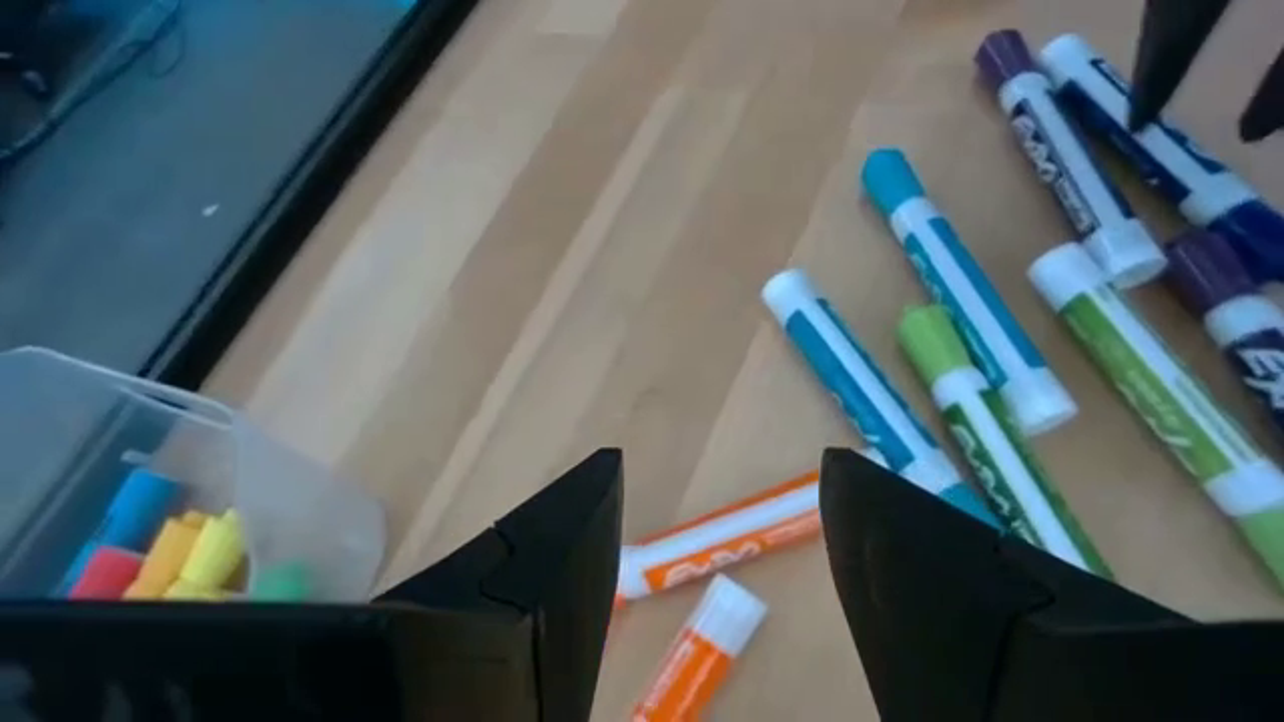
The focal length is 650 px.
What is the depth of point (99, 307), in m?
1.772
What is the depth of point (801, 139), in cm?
28.5
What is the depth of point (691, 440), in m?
0.236
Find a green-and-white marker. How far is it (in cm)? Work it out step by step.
Location: (1240, 480)
Edge pixels: (1152, 428), (1202, 385)
Apparent size = √((1202 − 1152)² + (428 − 385)²) = 66 px
Real size ≈ 1.8 cm
Depth = focal length × real size ÷ apparent size = 650 × 1.8 ÷ 66 = 17.7 cm
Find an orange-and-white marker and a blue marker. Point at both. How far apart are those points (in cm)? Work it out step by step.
Orange-and-white marker: pixel (725, 620), depth ≈ 19.5 cm
Blue marker: pixel (875, 410), depth ≈ 20.7 cm
Offset across the image ≈ 8.0 cm
Depth offset = 20.7 − 19.5 = 1.2 cm
Distance = √(offset across the image² + depth offset²) = √(8.0² + 1.2²) = 8.1 cm
